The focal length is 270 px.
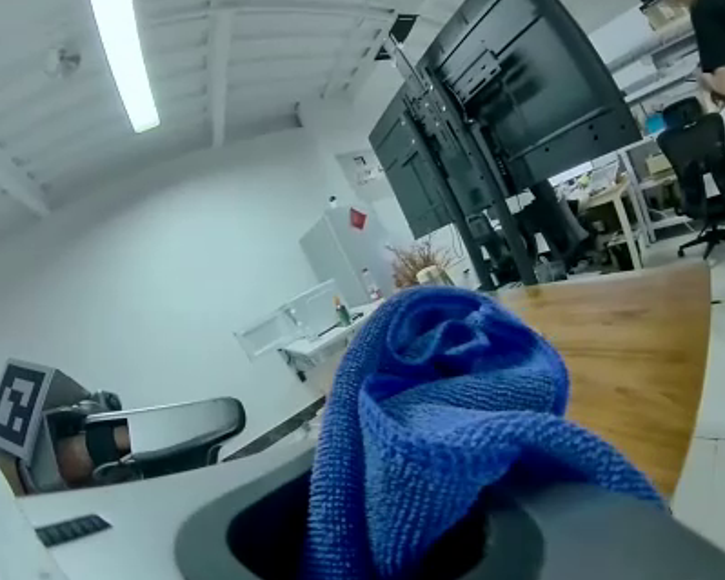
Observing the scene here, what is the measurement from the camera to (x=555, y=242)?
5.825 ft

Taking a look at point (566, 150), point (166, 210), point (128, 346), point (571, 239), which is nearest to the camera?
point (566, 150)

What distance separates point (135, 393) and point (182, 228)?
58.06 inches

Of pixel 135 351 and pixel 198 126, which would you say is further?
pixel 198 126

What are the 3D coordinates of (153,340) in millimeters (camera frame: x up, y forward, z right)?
(-402, 1965, -1752)

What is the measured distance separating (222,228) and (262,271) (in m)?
0.538

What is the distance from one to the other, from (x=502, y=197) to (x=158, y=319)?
2.526 m

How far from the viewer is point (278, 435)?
214.6 cm

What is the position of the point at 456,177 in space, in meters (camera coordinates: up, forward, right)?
(0.467, 1.056, 0.384)

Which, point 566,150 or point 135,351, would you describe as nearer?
point 566,150

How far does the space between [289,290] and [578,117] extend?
2256mm

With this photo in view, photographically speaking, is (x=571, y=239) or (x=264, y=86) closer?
(x=571, y=239)

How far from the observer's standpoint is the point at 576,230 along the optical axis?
1.675 metres

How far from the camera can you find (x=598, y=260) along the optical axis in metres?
2.092

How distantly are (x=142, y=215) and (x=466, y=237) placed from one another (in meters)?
2.624

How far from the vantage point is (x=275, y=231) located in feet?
7.946

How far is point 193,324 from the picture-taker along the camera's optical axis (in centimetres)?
209.5

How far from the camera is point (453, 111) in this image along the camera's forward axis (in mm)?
821

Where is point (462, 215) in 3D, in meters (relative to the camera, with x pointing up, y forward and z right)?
(0.298, 1.030, 0.392)

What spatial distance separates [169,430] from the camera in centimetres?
13.8

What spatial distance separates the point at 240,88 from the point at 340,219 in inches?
62.02

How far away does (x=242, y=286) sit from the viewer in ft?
7.455

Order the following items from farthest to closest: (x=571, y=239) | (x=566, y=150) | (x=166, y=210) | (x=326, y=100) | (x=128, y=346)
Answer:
(x=326, y=100) > (x=166, y=210) > (x=128, y=346) > (x=571, y=239) > (x=566, y=150)
